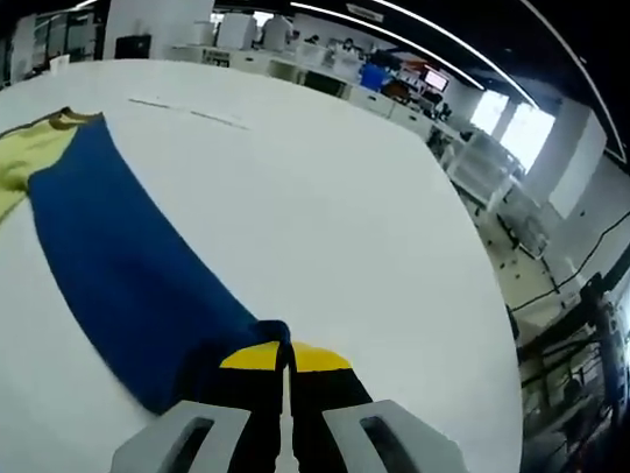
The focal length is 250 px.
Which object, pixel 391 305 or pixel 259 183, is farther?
pixel 259 183

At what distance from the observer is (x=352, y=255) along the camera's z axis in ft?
0.741

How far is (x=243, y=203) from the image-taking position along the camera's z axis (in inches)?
8.95

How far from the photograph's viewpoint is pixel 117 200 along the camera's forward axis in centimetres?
16.6

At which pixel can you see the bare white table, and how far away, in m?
[362,212], 0.286 m

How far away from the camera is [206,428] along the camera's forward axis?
4.9 centimetres

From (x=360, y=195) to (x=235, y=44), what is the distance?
238.8 cm

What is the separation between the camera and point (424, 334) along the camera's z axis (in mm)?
186

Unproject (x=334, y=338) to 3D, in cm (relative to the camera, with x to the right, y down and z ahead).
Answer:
(1.5, 7.0, 15.9)

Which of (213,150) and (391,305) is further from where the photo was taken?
(213,150)

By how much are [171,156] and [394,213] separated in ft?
0.940

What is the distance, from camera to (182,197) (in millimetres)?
204

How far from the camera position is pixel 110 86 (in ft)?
1.269

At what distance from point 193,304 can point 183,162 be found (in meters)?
0.181

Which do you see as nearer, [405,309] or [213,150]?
[405,309]

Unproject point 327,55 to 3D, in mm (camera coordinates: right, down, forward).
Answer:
(165, -1639, 1804)

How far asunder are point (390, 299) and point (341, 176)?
0.638 ft

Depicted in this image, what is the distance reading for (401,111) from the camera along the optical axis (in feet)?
6.161
